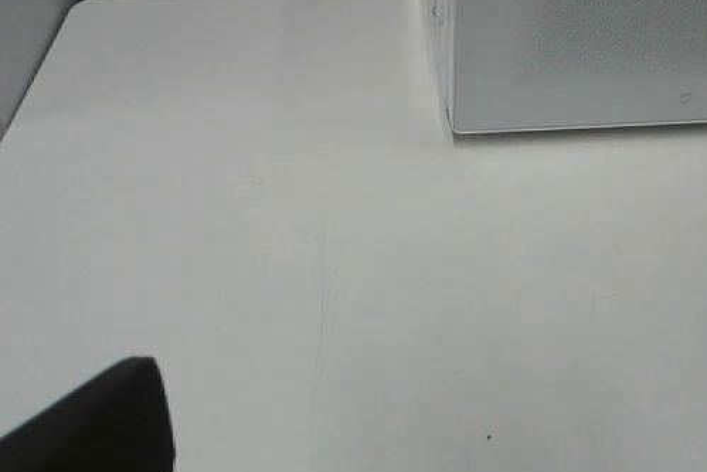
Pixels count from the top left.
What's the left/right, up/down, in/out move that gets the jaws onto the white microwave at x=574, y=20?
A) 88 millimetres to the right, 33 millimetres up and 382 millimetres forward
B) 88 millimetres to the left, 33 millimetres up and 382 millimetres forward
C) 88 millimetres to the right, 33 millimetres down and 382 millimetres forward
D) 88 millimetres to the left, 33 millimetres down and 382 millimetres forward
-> A) 88 millimetres to the right, 33 millimetres up and 382 millimetres forward
